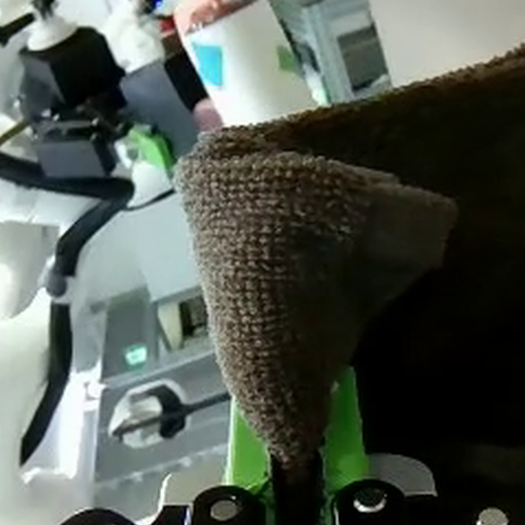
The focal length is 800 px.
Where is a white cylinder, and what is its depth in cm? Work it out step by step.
Position in the image: (244, 58)
Endpoints: (205, 88), (288, 48)
Size in the image = √((288 − 205)² + (88 − 48)²) = 92 px
Physical size ≈ 4.3 cm
Depth = focal length × physical size / size in the image = 800 × 4.3 / 92 = 37.4 cm
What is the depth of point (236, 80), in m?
0.365
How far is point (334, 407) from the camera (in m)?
0.123
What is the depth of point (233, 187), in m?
0.116
